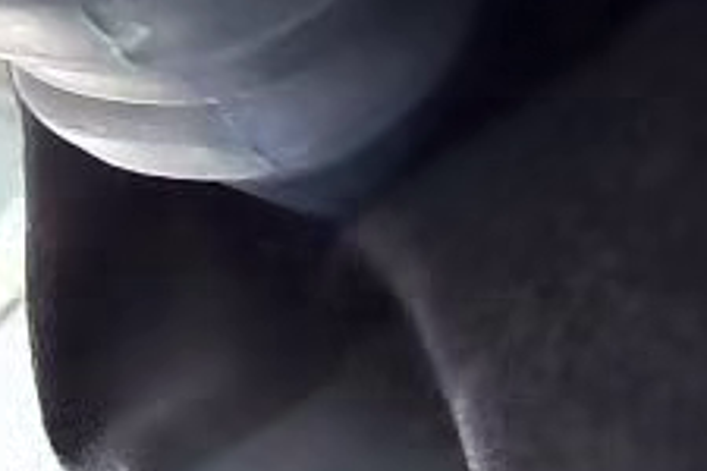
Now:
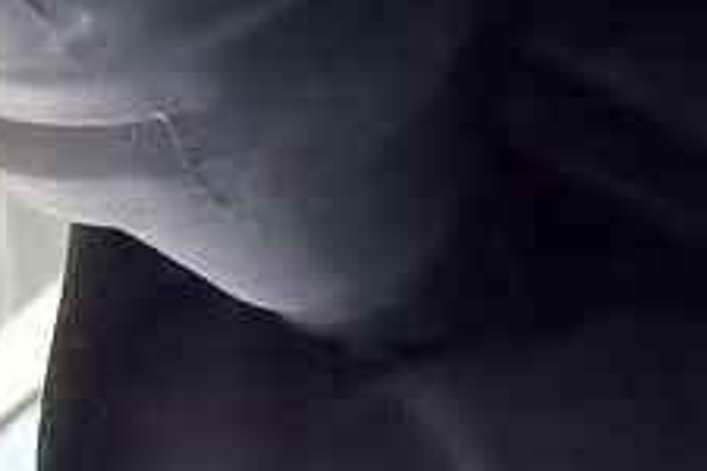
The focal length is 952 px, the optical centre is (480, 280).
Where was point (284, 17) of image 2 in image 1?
on the gripper
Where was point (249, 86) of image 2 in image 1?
moved
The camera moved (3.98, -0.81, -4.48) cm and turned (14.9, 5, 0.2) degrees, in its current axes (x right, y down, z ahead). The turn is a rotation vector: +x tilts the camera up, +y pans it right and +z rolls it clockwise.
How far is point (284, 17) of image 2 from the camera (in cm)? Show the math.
In image 1: it moves with the camera, so can't triangulate
Depth ≈ 6.5 cm
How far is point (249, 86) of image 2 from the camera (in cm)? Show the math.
In image 1: it moved, so can't triangulate
Depth ≈ 6.6 cm
